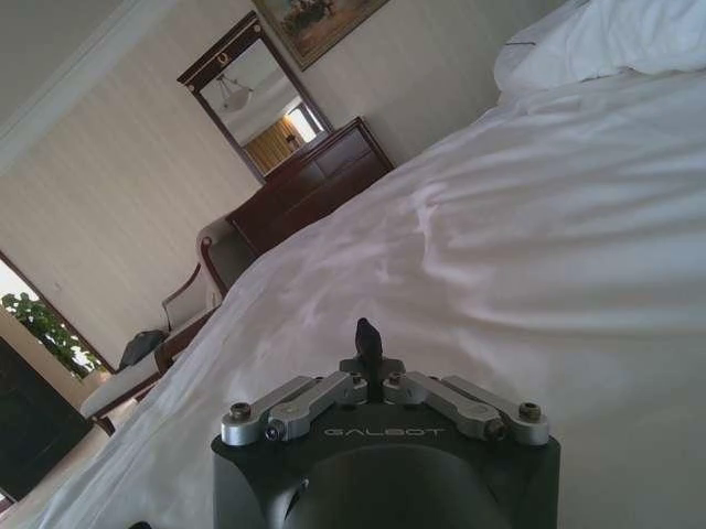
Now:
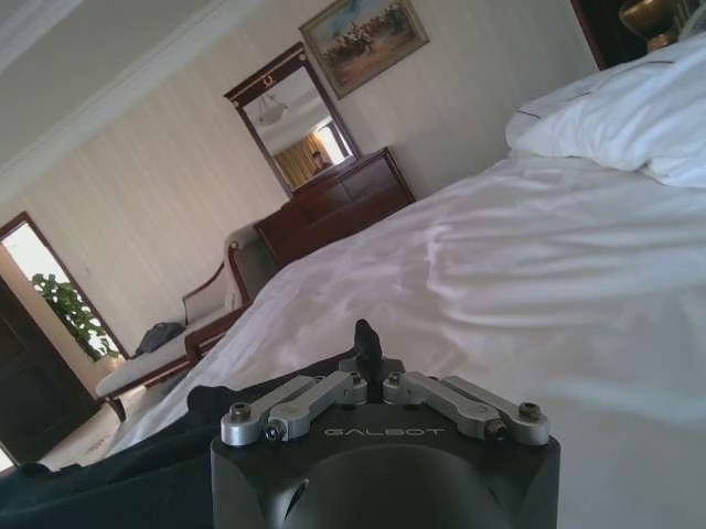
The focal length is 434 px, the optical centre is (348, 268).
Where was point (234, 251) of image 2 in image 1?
[208, 248]
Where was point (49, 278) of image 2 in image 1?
[21, 297]
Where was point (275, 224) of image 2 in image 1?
[248, 214]
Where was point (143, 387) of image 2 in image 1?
[134, 400]
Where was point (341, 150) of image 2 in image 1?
[312, 128]
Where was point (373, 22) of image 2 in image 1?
out of view
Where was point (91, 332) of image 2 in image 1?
[74, 348]
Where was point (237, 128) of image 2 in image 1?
[197, 115]
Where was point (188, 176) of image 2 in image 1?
[150, 173]
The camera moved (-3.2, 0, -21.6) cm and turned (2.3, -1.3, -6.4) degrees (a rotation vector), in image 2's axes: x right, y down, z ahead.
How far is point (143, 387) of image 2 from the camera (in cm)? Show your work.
Match in image 1: (134, 400)
Lens distortion: small
With the camera's turn undone = (134, 400) rotated by (-2.3, 1.3, 6.4) degrees = (129, 393)
Disparity in x = 129 - 143 = -14 px
Pixels from centre = 129 - 348 = -219 px
Depth = (focal length * move right - pixels from centre * move ahead) / disparity = (434 * (-3.2) - (-219) * (-21.6)) / (-14) = (-1388.8 - 4730.4) / (-14) = -6119.2 / (-14) = 437.1 cm
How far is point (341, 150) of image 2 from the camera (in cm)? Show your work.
Match in image 1: (312, 128)
Lens distortion: small
With the camera's turn undone = (312, 128) rotated by (-2.3, 1.3, 6.4) degrees = (337, 145)
Disparity in y = 145 - 150 = -5 px, too small to triangulate
Depth by eye: about 348.3 cm
